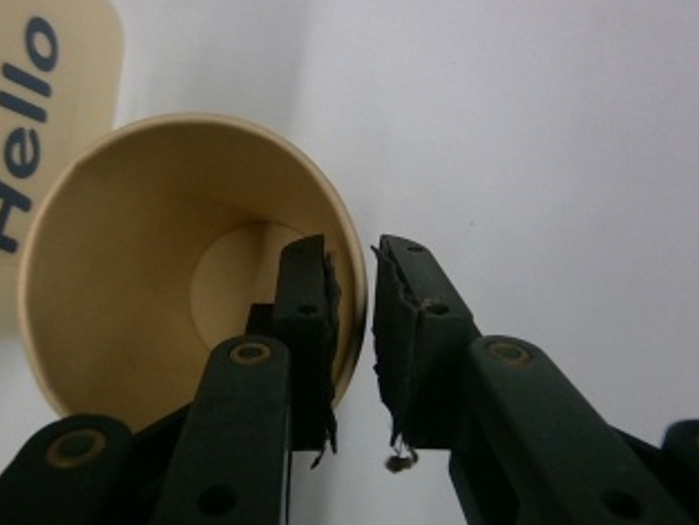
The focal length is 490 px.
* **the surface at [474, 313] distance from viewpoint:** 17.4 cm
* **nearest pick (the surface at [353, 409], the surface at [10, 271]):** the surface at [10, 271]
* **the surface at [228, 36] z-depth:** 18.3 cm
